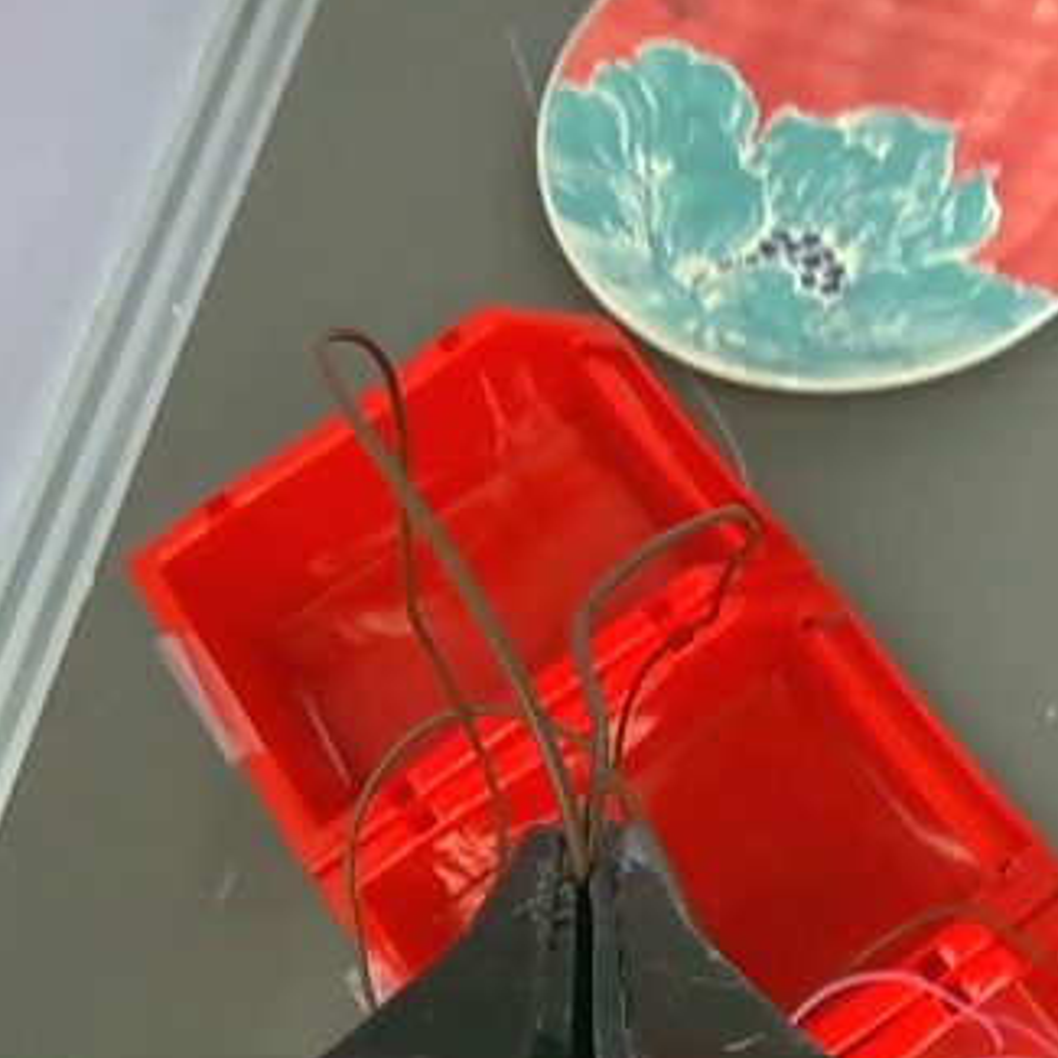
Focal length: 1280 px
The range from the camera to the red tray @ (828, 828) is 41.8cm.
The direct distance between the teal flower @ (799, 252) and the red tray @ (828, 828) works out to 21.4cm.
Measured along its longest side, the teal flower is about 19.2cm.
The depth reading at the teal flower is 46.9cm.
